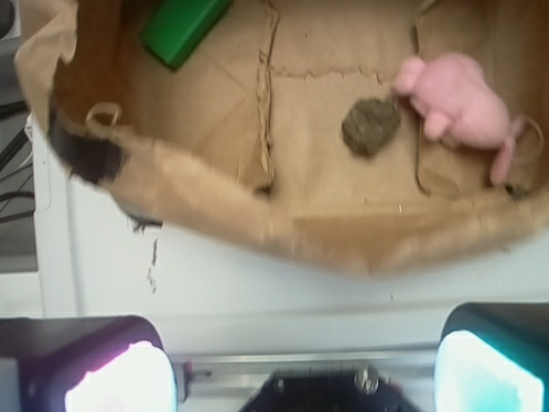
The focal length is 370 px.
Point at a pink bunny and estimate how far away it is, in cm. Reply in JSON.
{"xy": [448, 90], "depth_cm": 21.1}
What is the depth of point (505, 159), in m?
0.227
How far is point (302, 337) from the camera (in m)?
0.237
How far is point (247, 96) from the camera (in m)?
0.259
